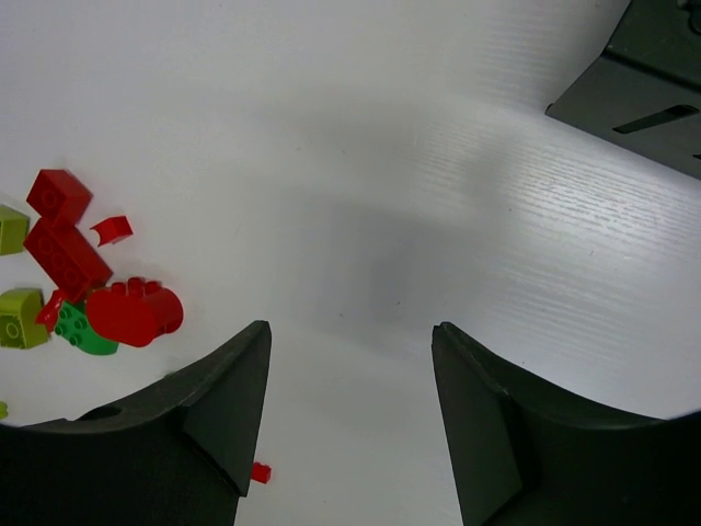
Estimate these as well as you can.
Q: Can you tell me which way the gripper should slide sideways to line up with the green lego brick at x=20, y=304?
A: left
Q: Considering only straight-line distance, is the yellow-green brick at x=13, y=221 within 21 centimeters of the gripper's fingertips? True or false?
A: False
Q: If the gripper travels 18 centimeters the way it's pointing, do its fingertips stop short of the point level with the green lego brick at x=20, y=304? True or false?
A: False
